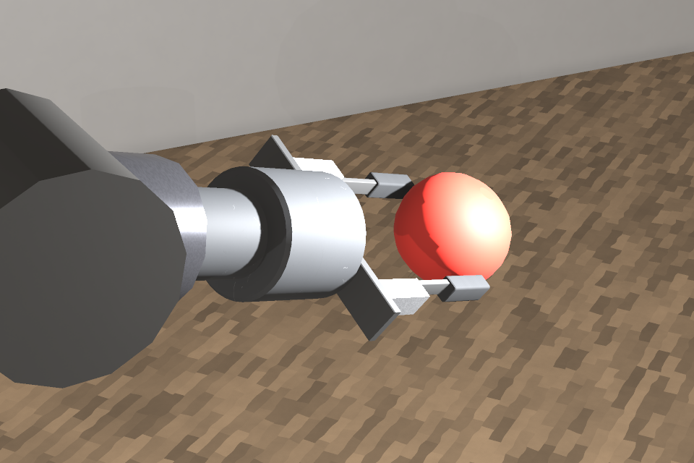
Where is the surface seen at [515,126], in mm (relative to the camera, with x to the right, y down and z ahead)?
(436, -270, 3490)

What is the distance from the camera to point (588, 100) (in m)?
3.663

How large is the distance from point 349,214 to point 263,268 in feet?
0.195

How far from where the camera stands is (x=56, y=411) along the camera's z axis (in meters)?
2.310

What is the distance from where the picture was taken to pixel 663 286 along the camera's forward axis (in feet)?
8.950

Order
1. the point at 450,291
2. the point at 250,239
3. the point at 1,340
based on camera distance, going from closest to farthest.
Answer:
the point at 1,340 → the point at 250,239 → the point at 450,291

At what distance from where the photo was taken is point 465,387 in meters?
2.387

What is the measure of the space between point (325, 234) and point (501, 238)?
0.161m

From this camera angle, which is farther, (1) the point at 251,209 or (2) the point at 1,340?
(1) the point at 251,209

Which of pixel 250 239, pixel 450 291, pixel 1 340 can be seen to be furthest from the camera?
pixel 450 291

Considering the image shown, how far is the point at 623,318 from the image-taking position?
260.9cm

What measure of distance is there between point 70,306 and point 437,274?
0.311 meters

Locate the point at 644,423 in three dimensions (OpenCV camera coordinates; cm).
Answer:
(50.4, 32.5, 229.2)

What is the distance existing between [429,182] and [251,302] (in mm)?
1852

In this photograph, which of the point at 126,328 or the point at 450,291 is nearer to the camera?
the point at 126,328

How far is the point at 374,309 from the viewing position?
2.359ft

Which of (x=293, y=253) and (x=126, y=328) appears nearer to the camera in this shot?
(x=126, y=328)

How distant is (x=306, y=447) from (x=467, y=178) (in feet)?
4.770

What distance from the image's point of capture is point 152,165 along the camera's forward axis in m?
0.619

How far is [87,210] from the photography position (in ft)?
1.776

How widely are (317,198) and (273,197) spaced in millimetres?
29

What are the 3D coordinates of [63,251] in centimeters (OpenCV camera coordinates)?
(-11.4, 0.8, 54.3)

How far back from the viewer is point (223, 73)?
10.923 feet
